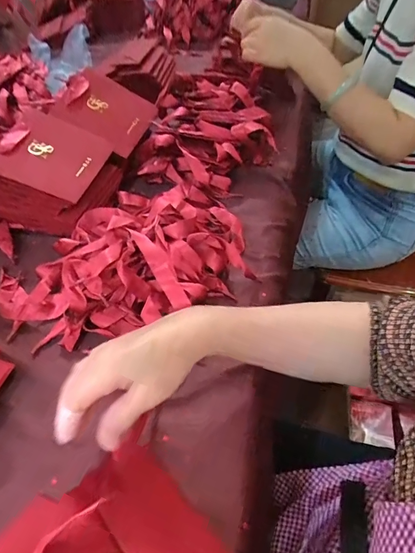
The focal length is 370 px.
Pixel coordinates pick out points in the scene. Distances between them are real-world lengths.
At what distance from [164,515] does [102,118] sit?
0.569m

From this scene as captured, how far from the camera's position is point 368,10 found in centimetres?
92.5

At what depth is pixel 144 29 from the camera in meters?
1.149

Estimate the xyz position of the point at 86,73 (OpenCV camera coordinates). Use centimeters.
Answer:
(-20.7, -34.8, 63.3)

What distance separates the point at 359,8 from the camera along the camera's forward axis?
910mm

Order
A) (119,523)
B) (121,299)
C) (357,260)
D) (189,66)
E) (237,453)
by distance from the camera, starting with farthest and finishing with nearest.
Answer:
(189,66)
(357,260)
(121,299)
(237,453)
(119,523)

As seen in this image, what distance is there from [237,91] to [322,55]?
206 mm

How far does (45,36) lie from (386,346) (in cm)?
124.2

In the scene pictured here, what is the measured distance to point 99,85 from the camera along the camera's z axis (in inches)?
25.12

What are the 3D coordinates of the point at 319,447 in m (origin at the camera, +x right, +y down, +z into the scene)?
(0.171, 0.260, 0.563)

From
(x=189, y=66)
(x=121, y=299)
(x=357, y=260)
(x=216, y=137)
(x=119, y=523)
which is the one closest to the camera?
(x=119, y=523)

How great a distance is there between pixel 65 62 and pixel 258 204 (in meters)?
0.641

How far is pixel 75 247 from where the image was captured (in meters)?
0.493

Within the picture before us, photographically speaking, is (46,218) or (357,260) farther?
(357,260)

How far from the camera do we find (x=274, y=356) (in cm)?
33.8

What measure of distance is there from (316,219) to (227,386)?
585 millimetres

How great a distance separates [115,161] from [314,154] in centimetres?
62.9

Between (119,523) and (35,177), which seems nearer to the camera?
(119,523)

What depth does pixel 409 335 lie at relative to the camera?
0.308m

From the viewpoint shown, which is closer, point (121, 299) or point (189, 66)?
point (121, 299)

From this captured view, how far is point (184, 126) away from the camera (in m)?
0.605

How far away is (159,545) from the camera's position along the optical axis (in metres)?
0.292

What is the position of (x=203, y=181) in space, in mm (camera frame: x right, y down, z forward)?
(-7, -149, 577)
